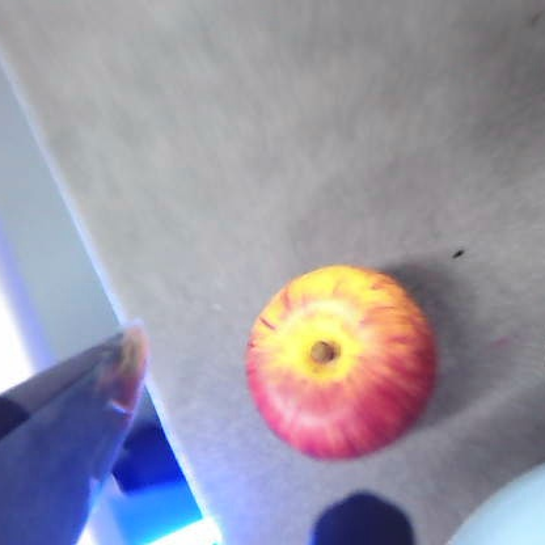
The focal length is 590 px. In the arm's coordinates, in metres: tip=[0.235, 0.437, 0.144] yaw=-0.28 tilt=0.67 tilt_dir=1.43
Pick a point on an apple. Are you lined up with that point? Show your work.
Apple: at (341, 359)
Going straight down, the gripper lands at: (372, 363)
Offset right in the picture ≈ -0.010 m
Offset up in the picture ≈ 0.001 m
Picture right, in the arm's axes = (cos(yaw), sin(yaw)) = (cos(-0.28), sin(-0.28)) = (0.961, -0.276)
Picture up, in the arm's axes = (-sin(yaw), cos(yaw)) = (0.276, 0.961)
Move = offset right × picture right + offset up × picture up = -0.010 × (0.961, -0.276) + 0.001 × (0.276, 0.961) = (-0.009, 0.004) m
Goal = tip + move = (0.235, 0.437) + (-0.009, 0.004) = (0.226, 0.441) m
Length of the move = √((-0.009)² + 0.004²) = 0.010 m
Lined up (within 0.02 m)? 0.010 < 0.02, so yes
